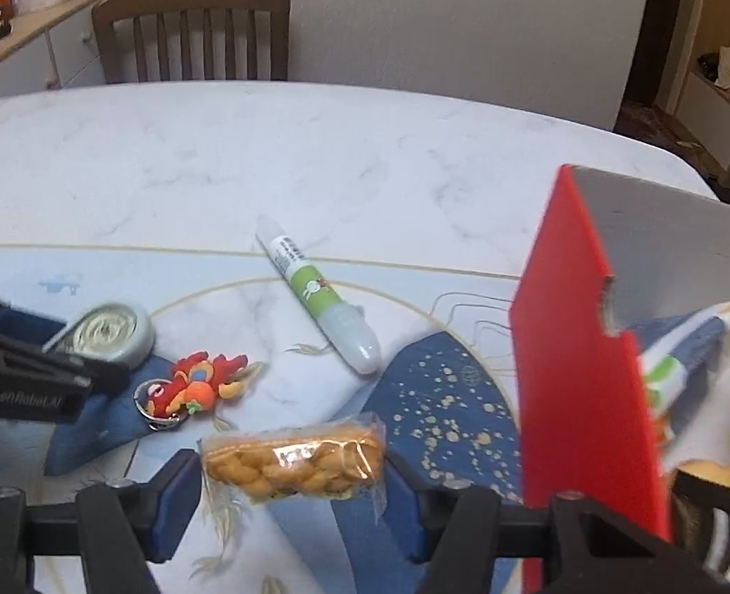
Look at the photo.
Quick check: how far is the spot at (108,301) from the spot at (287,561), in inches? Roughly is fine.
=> 7 inches
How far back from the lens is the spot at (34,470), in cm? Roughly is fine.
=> 21 centimetres
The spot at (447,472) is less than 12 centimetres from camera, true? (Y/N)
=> N
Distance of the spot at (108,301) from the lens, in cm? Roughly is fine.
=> 27 centimetres
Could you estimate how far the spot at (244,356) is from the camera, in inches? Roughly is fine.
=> 10 inches
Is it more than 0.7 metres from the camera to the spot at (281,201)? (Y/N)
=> N
